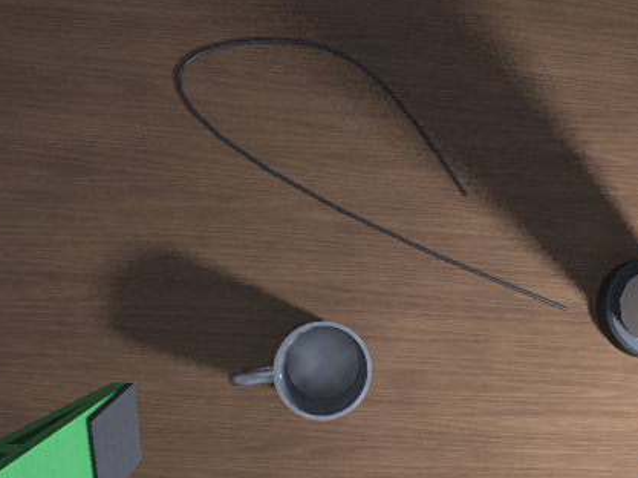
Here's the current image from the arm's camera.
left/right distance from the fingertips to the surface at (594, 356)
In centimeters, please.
It's 18.6 cm right.
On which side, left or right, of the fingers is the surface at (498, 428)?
My answer: right.
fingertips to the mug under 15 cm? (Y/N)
N
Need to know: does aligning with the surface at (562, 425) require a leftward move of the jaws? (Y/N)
N
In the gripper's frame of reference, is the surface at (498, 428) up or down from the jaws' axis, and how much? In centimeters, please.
17.3 cm down.
